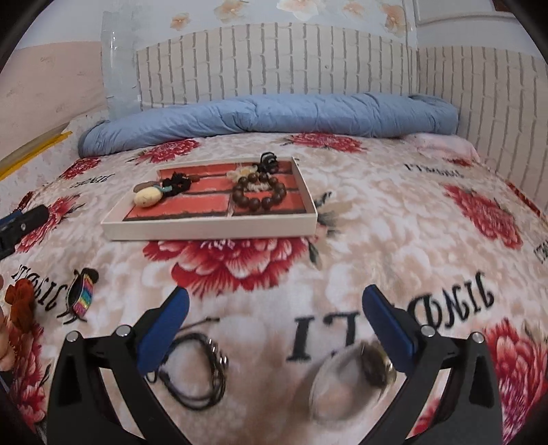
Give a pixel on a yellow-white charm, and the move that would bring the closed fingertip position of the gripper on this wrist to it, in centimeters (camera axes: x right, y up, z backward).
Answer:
(147, 198), offset (-22.4, 8.3, -19.2)

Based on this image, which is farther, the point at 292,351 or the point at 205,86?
the point at 205,86

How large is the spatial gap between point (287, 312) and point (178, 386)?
12.7cm

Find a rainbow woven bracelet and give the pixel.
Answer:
[82,296]

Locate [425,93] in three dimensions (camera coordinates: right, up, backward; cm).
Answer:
(97.5, 84.7, -90.0)

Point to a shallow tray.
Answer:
(212,231)

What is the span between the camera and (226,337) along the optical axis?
170 millimetres

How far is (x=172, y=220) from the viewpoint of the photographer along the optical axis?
0.848ft

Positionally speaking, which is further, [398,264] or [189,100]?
[189,100]

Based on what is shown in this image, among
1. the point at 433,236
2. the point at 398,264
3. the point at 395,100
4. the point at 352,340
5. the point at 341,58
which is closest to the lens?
the point at 352,340

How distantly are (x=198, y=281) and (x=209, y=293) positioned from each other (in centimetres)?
2.1

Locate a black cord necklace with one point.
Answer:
[197, 373]

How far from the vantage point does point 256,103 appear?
79.4 centimetres

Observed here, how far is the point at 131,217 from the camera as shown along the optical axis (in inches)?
12.71

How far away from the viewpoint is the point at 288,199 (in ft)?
1.201

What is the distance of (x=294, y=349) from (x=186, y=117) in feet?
2.990

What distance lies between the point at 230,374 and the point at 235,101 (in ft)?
3.111

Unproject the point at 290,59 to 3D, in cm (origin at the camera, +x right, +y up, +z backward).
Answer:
(9.2, 95.7, -94.2)

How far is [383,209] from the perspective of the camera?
0.329m

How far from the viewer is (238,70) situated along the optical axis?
0.978 metres

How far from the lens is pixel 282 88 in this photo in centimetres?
105.5

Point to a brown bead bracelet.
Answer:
(259, 191)

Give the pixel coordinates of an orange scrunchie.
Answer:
(20, 301)
